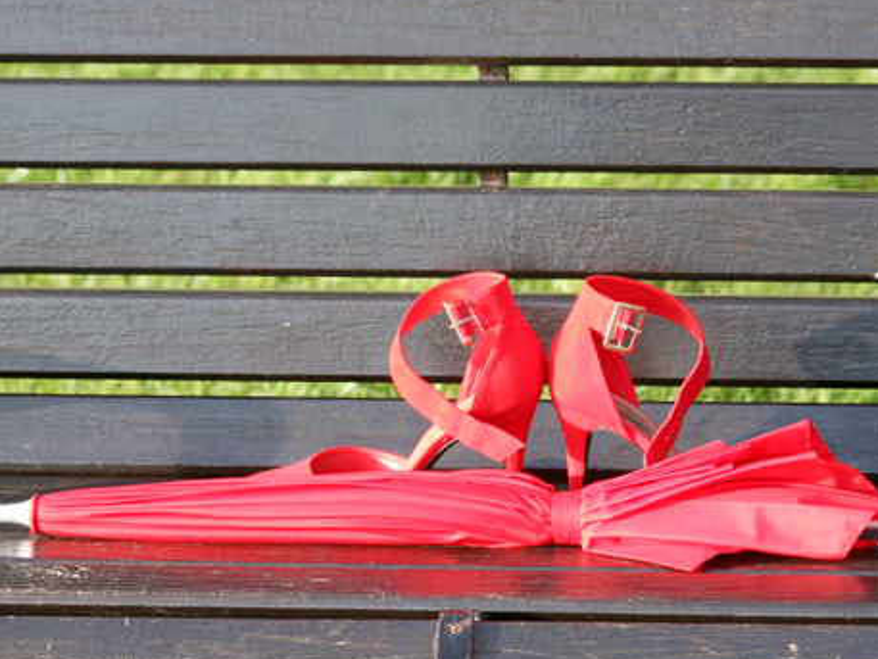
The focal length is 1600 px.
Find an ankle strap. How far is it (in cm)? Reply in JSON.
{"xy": [467, 323], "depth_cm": 131.0}
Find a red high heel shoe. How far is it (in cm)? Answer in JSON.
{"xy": [479, 389], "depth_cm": 130.0}
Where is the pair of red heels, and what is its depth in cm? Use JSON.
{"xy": [527, 371], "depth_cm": 132.0}
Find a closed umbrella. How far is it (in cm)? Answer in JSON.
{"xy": [508, 506], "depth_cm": 120.8}
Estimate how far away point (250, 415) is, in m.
1.394
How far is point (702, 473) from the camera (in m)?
1.192
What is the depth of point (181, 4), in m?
1.339
